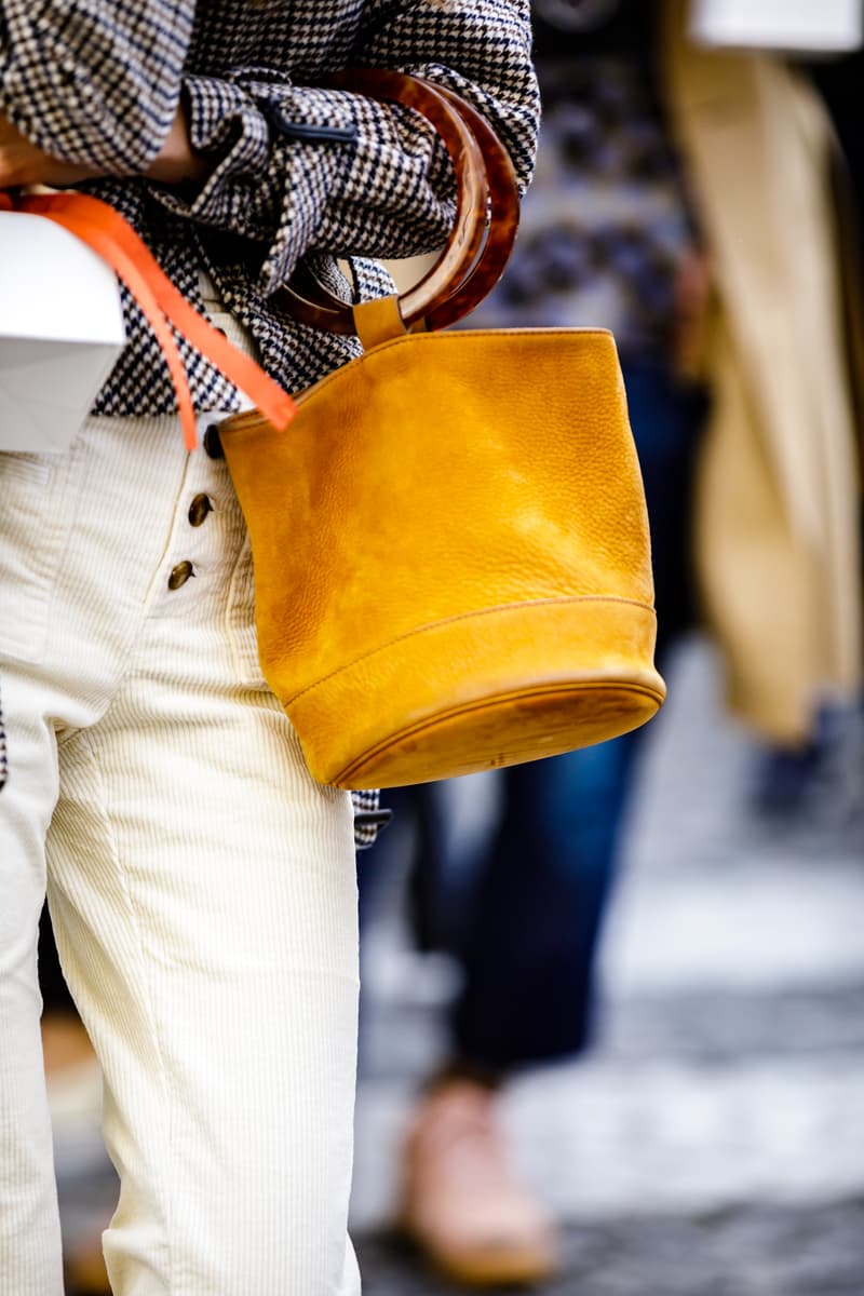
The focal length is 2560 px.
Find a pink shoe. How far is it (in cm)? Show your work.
Location: (472, 1193)
Edge pixels: (430, 1095), (508, 1282)
Size in pixels = √((508 - 430)² + (1282 - 1095)²) = 203 px
Real size ≈ 16.2 cm
Distance = focal length · real size / size in pixels = 2560 · 16.2 / 203 = 204.3 cm
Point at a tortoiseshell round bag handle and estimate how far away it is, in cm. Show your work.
Location: (472, 219)
Edge pixels: (407, 325), (469, 105)
Size in pixels = √((469 - 407)² + (325 - 105)²) = 229 px
Real size ≈ 10.4 cm
Distance = focal length · real size / size in pixels = 2560 · 10.4 / 229 = 116.3 cm
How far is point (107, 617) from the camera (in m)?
1.131
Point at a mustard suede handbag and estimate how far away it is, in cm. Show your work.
Location: (448, 517)
Edge pixels: (437, 86), (448, 777)
Size in pixels = √((448 - 437)² + (777 - 86)²) = 691 px
Real size ≈ 30.2 cm
Distance = focal length · real size / size in pixels = 2560 · 30.2 / 691 = 111.9 cm
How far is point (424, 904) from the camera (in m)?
2.466
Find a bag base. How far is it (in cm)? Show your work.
Location: (481, 698)
Edge pixels: (302, 740), (648, 650)
Size in pixels = √((648 - 302)² + (740 - 650)²) = 358 px
Real size ≈ 15.4 cm
Distance = focal length · real size / size in pixels = 2560 · 15.4 / 358 = 110.1 cm
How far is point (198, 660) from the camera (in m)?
1.167
